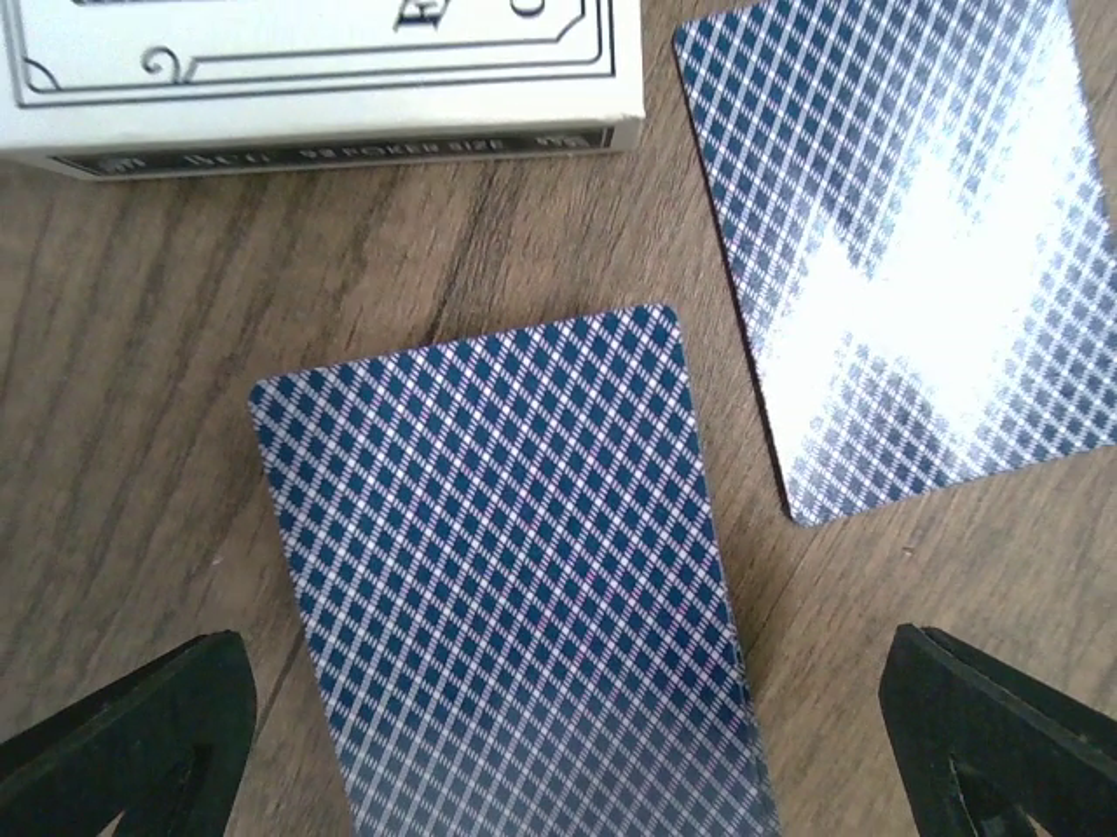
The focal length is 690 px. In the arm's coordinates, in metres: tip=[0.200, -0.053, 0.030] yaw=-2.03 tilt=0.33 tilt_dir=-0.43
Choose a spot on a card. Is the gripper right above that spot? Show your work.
Card: pixel (491, 497)
Where the gripper would land: (570, 637)
Error right in the image ≈ -0.012 m
Error up in the image ≈ 0.023 m
Image right, in the arm's axes = (cos(yaw), sin(yaw)) = (cos(-2.03), sin(-2.03)) = (-0.443, -0.896)
Image up, in the arm's axes = (-sin(yaw), cos(yaw)) = (0.896, -0.443)
Move = error right × image right + error up × image up = -0.012 × (-0.443, -0.896) + 0.023 × (0.896, -0.443) = (0.026, 0.001) m
Target = tip + move = (0.200, -0.053) + (0.026, 0.001) = (0.226, -0.052) m
Length of the move = √(0.026² + 0.001²) = 0.026 m
Lined up (within 0.02 m)? 0.026 ≥ 0.02, so no
